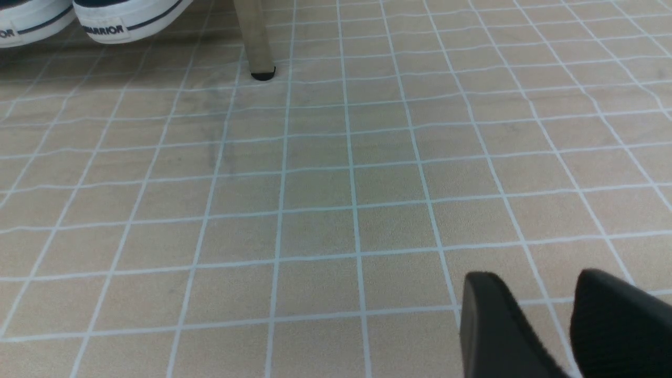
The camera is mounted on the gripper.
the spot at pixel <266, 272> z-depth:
25.4 centimetres
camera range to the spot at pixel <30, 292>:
25.0 centimetres
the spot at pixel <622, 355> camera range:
10.0 centimetres
